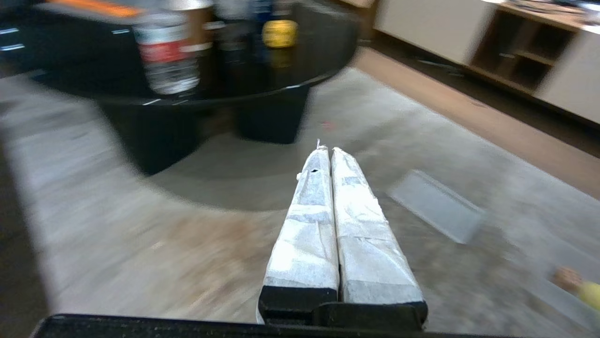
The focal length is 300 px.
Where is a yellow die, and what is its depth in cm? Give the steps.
Position in the image: (280, 29)
Endpoints: (262, 33), (296, 33)
Span in the image = 296 - 262 = 34 px
True span ≈ 8.0 cm
Distance = focal length * true span / span in the image = 300 * 8.0 / 34 = 70.6 cm
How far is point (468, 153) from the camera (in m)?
1.21
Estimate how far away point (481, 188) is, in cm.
106.7
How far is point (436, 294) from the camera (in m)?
0.78
